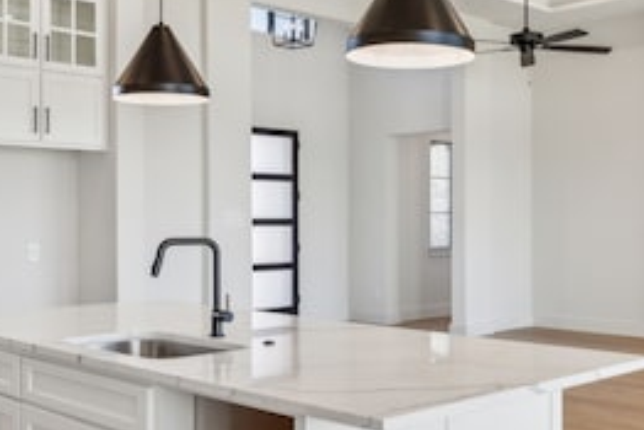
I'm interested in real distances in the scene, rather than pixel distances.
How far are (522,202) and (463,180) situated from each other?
97 cm

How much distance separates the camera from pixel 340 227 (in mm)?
9864

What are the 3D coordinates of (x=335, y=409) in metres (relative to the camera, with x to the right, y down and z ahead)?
(0.03, 0.40, 1.78)

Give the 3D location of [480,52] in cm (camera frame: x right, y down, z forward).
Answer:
(157, -159, 844)

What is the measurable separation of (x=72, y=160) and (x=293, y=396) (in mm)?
4199

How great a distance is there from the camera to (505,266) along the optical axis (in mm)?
8816

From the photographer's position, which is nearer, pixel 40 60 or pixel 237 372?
pixel 237 372

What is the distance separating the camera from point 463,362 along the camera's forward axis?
231 cm

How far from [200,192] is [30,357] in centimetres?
350

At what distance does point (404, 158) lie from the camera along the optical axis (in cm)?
1000

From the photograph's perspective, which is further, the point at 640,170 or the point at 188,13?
the point at 640,170

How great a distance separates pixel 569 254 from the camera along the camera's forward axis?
8860 mm

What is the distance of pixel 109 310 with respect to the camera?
3650 millimetres

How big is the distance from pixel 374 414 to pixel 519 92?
7.76 meters

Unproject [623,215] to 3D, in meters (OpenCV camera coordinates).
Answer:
(3.01, 0.00, 8.41)

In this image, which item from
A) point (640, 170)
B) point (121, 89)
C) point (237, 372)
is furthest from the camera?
point (640, 170)

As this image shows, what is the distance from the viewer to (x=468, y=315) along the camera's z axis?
27.4 ft

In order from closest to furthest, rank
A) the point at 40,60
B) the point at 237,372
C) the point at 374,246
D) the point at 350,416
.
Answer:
the point at 350,416
the point at 237,372
the point at 40,60
the point at 374,246

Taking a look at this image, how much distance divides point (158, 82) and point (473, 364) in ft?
6.04

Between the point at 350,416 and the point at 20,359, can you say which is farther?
the point at 20,359

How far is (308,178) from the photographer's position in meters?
9.57

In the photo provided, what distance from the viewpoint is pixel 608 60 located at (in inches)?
335

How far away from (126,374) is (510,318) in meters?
6.99
